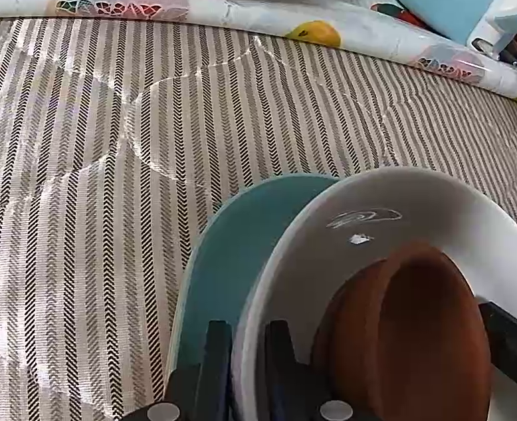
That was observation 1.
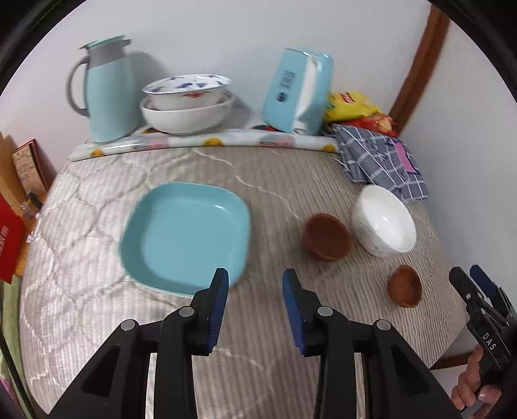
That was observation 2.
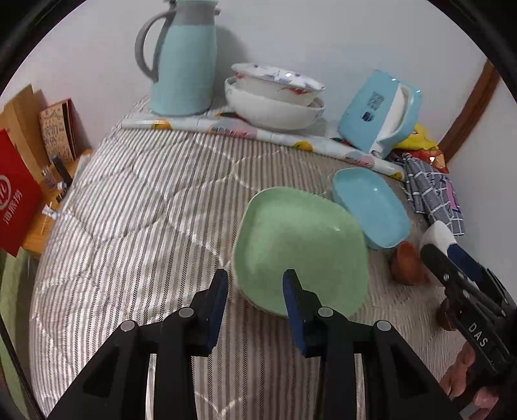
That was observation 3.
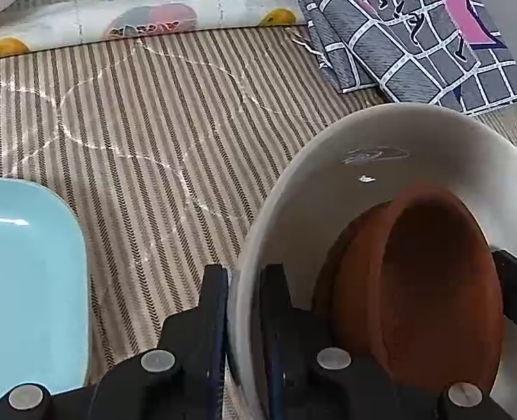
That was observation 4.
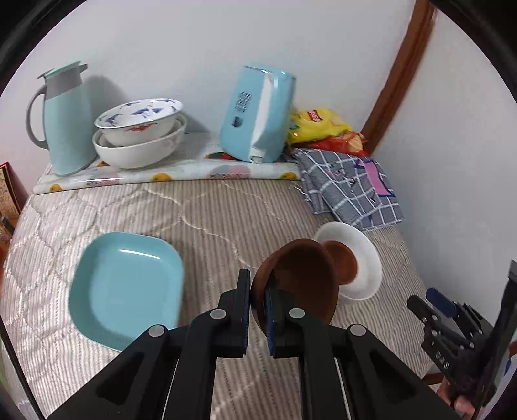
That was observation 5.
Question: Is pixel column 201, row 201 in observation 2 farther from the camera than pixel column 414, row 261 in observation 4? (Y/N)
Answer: Y

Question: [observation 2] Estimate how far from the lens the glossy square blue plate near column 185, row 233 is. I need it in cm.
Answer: 23.5 centimeters

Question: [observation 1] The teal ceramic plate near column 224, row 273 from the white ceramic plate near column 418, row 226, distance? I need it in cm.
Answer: 6.8 centimeters

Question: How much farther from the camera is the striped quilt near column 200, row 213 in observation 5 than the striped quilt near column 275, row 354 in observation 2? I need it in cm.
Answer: 12.2 centimeters

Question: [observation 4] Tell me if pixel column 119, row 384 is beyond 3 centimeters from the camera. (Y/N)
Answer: Y

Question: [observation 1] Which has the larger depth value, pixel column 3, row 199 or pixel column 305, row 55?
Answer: pixel column 305, row 55

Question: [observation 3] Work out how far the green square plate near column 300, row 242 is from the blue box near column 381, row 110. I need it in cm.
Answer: 33.4 centimeters

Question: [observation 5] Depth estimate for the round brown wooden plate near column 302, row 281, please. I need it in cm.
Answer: 13.0 centimeters

